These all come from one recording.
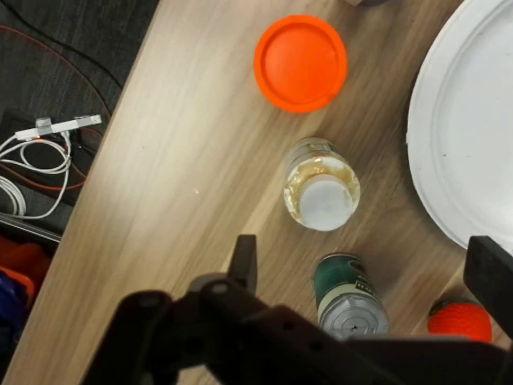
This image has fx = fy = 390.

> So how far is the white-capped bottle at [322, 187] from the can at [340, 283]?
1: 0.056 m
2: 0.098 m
2
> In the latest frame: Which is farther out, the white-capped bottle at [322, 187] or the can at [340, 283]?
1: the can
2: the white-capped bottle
1
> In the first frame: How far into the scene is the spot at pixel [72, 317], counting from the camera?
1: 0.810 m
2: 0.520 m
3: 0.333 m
3
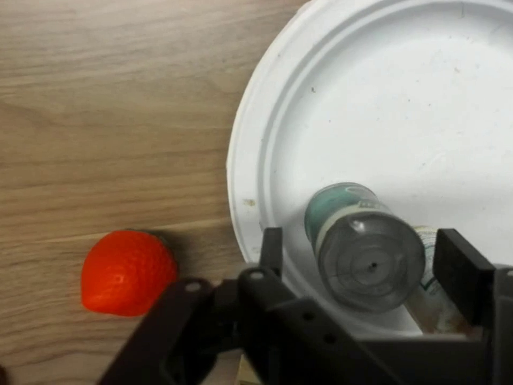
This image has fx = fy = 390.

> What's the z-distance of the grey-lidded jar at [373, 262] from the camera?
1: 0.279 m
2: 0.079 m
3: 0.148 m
3
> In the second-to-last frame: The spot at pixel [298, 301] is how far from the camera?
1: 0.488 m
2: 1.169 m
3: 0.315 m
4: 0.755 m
3
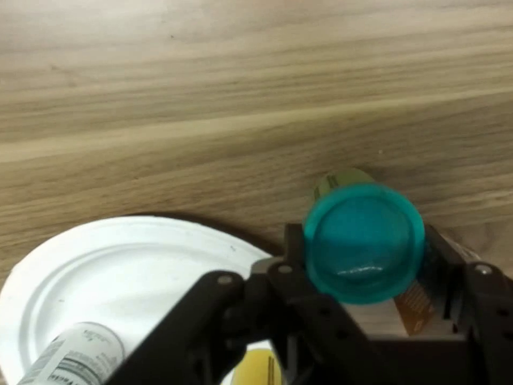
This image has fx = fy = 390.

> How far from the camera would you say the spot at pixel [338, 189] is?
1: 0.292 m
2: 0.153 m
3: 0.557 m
2
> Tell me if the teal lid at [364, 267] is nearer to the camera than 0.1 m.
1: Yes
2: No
2
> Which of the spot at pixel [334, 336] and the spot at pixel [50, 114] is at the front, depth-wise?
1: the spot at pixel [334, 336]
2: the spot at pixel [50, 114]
1
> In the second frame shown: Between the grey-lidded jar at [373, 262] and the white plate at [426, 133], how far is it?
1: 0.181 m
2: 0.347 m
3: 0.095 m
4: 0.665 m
3
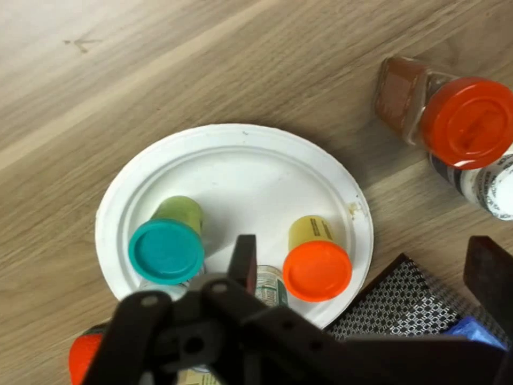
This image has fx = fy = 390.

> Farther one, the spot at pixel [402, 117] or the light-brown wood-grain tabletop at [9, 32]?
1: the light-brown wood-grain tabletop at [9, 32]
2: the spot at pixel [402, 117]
1
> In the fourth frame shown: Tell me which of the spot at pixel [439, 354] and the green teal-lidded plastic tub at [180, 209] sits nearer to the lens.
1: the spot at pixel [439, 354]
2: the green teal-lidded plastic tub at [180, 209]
1
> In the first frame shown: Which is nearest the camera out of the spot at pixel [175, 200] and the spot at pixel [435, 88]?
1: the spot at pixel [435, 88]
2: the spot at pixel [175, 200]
1
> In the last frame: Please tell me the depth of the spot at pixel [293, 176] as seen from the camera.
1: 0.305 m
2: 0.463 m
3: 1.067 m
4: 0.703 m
1
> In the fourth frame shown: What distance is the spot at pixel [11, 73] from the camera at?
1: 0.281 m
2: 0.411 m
1
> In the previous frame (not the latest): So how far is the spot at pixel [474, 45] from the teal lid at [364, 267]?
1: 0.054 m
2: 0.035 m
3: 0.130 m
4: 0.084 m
3
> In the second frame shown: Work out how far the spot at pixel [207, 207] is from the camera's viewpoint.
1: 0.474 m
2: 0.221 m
2
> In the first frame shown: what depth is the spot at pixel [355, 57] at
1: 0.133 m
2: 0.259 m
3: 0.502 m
2
